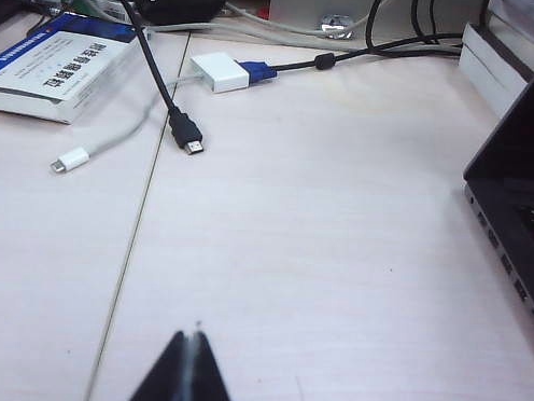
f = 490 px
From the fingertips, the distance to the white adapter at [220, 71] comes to 0.41 meters.
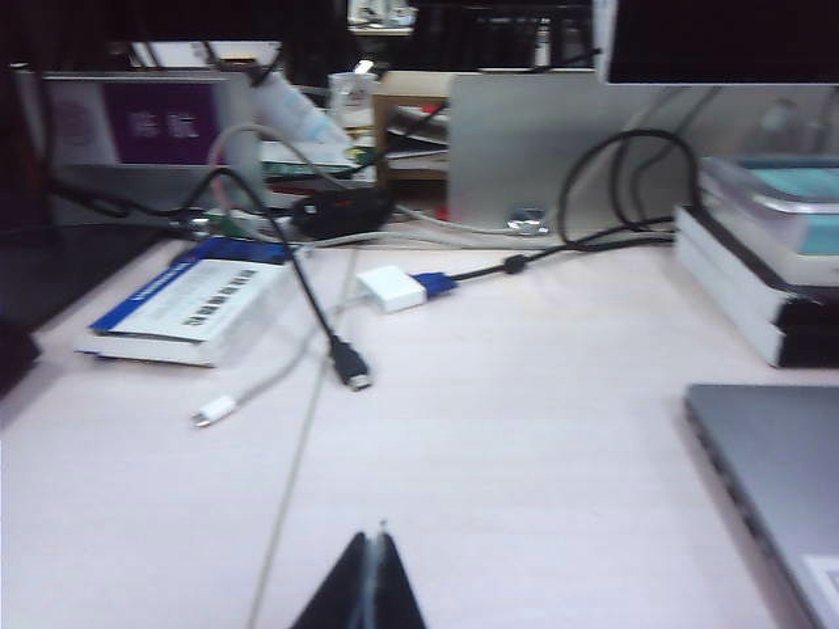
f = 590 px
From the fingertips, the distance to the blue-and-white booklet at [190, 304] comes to 0.41 meters.
